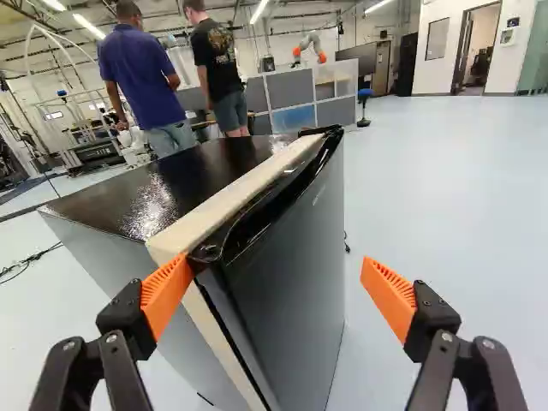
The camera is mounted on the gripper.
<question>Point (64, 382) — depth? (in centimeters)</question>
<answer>7.9 cm</answer>
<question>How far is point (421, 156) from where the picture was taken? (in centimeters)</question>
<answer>235.7 cm</answer>
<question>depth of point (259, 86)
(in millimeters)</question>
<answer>3214 mm</answer>
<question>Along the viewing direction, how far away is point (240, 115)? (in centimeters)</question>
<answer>209.0 cm</answer>
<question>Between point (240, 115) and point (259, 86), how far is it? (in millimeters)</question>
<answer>1511 mm</answer>
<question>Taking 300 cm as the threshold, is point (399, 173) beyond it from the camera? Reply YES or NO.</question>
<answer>NO</answer>
